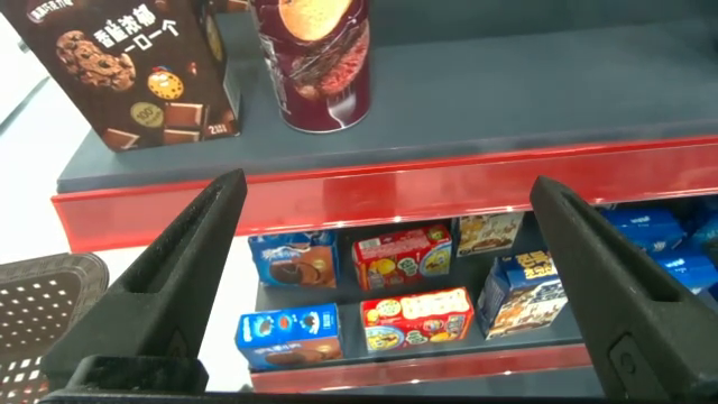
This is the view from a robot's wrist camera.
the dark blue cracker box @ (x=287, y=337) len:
13.4 cm
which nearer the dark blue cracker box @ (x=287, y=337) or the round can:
The round can
